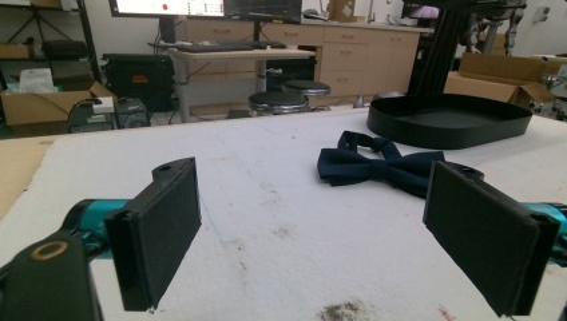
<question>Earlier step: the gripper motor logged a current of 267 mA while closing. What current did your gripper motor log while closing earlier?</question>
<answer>267 mA</answer>
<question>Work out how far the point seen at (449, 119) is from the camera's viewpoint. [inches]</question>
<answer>~20.3 inches</answer>
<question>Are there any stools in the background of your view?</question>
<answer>Yes, there are round stools behind the work surface.</answer>
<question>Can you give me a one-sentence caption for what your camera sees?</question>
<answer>A gripper's open jaws hover over a white work surface holding a few items, with a cluttered lab behind.</answer>
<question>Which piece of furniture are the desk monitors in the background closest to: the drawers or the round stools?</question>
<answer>The drawers</answer>
